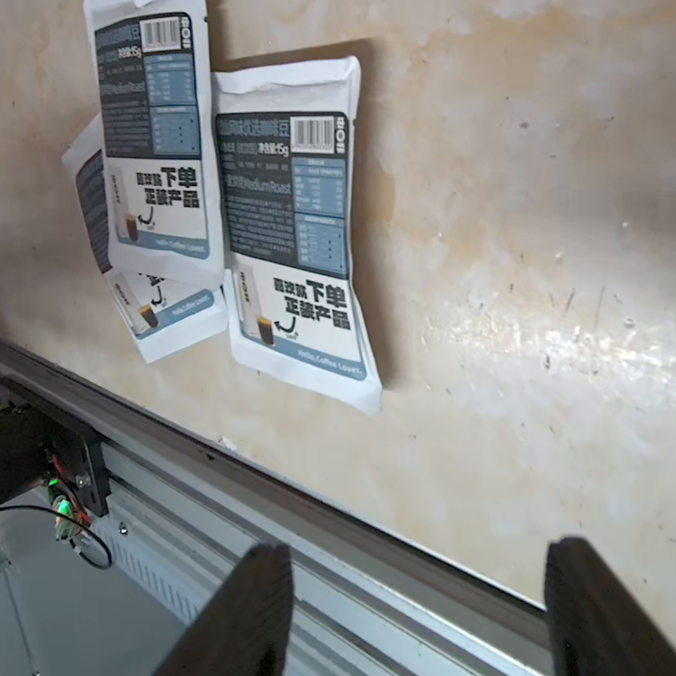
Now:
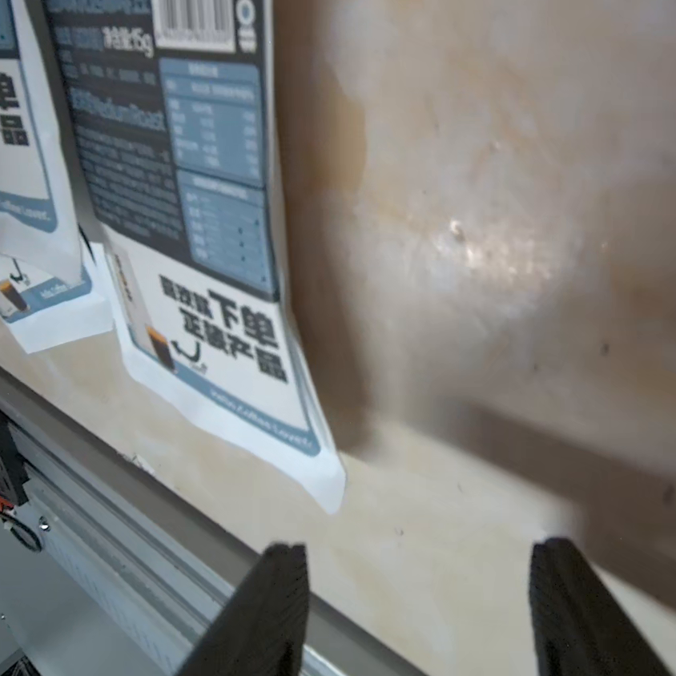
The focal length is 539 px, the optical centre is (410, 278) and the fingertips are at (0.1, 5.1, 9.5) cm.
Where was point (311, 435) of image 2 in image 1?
[362, 365]
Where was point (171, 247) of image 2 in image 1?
[284, 259]
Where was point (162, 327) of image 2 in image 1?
[269, 314]
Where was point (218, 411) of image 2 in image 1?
[301, 366]
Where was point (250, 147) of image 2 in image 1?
[339, 198]
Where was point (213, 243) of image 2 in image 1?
[312, 251]
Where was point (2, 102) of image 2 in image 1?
[187, 183]
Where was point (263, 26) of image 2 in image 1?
[348, 142]
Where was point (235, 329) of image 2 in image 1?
[321, 301]
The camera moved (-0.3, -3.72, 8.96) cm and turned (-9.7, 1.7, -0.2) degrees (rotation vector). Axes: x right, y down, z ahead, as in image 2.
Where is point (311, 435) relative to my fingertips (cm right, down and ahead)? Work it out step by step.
In image 1: (362, 365)
Lens distortion: small
With the camera's turn undone = (362, 365) rotated by (9.7, -1.7, 0.2) degrees = (346, 273)
Disparity in y = 273 - 435 = -162 px
Pixels from centre = 273 - 278 = -5 px
Depth = (focal length * move down - pixels from centre * move ahead) / disparity = (539 * (-3.72) - (-5) * 8.96) / (-162) = (-2005.08 - (-44.8)) / (-162) = -1960.28 / (-162) = 12.1 cm
Right of the camera ≈ -2.3 cm
Down from the camera ≈ 3.3 cm
Offset = (right, down, depth) - fingertips = (-2.3, 3.3, 12.1) - (0.1, 5.1, 9.5) = (-2.4, -1.8, 2.6) cm
Between the fingers? no
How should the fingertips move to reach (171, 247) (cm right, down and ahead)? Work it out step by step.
In image 1: (284, 259)
Lens distortion: small
With the camera's turn undone = (284, 259) rotated by (9.7, -1.7, 0.2) degrees = (264, 165)
Disparity in x = 264 - 171 = 93 px
Pixels from centre = 264 - 410 = -146 px
Depth = (focal length * move right - pixels from centre * move ahead) / disparity = (539 * (-0.3) - (-146) * 8.96) / 93 = (-161.7 - (-1308.16)) / 93 = 1146.46 / 93 = 12.3 cm
Right of the camera = (x - centre x) * depth / focal length = (171 - 410) * 12.3 / 539 = -5.5 cm
Down from the camera = (y - centre y) * depth / focal length = (247 - 278) * 12.3 / 539 = -0.7 cm
Offset = (right, down, depth) - fingertips = (-5.5, -0.7, 12.3) - (0.1, 5.1, 9.5) = (-5.6, -5.8, 2.8) cm
Between the fingers? no
